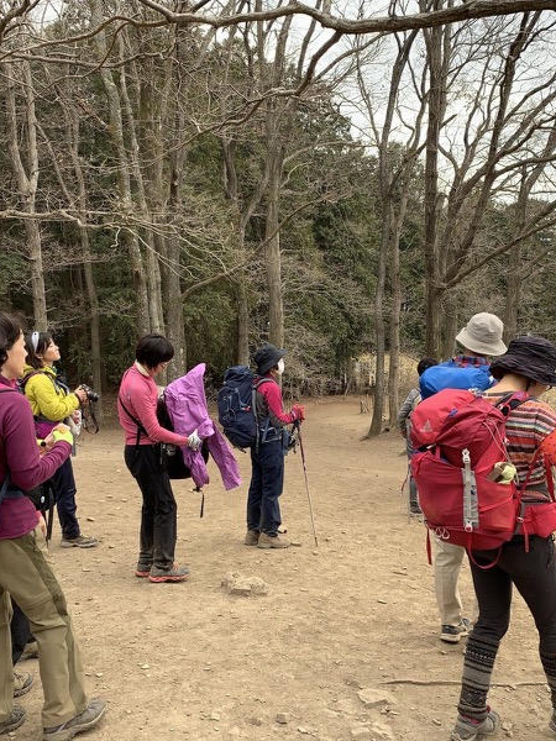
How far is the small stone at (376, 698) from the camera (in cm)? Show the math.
Edges: (358, 698), (394, 698)
Physical span ≈ 17.8 cm
Apparent span = 394 - 358 = 36 px
Focal length ≈ 640 px
Distance = focal length × physical span / apparent span = 640 × 17.8 / 36 = 316.4 cm
